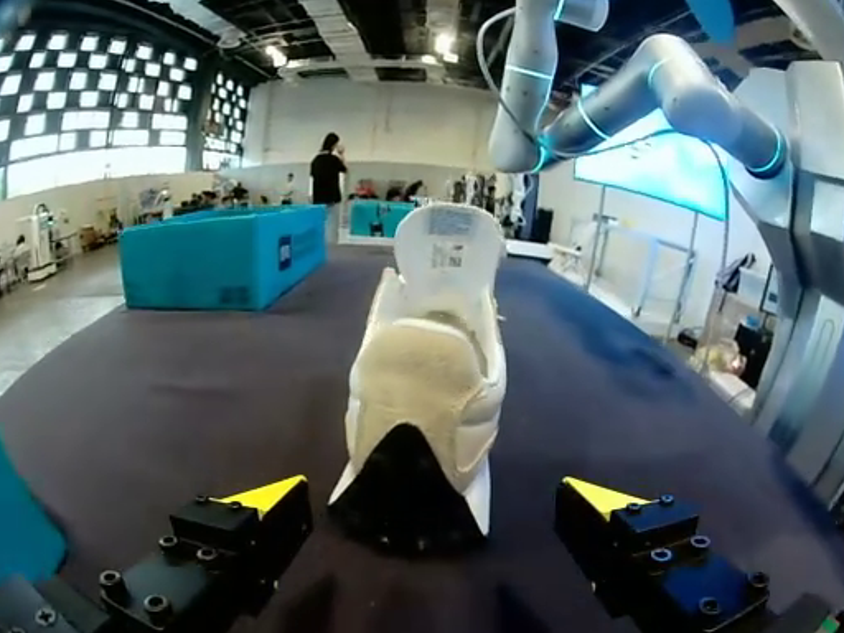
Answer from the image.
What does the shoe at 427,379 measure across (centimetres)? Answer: ~7.0 cm
